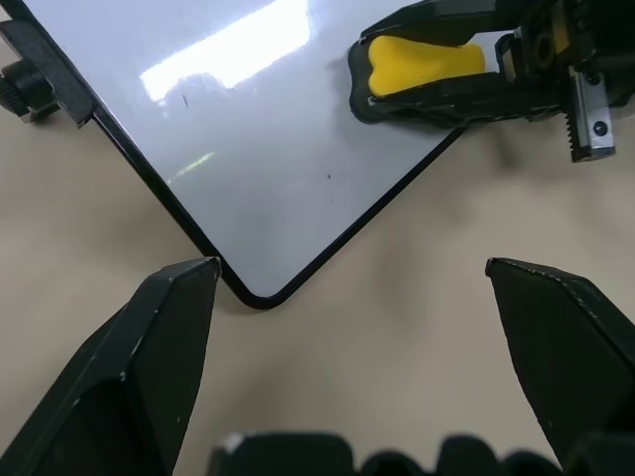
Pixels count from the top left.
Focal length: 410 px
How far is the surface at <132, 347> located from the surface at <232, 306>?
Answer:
Around 8.3 centimetres, point to point.
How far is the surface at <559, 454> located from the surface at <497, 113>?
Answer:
Around 12.6 centimetres, point to point.
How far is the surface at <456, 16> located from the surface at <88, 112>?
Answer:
Around 12.7 centimetres, point to point.
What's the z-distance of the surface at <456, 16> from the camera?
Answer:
The camera is 14.6 centimetres from the surface at <456, 16>.
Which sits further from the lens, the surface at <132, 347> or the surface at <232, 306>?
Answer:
I'd go with the surface at <232, 306>.
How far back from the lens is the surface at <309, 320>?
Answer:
About 14.4 centimetres from the camera.
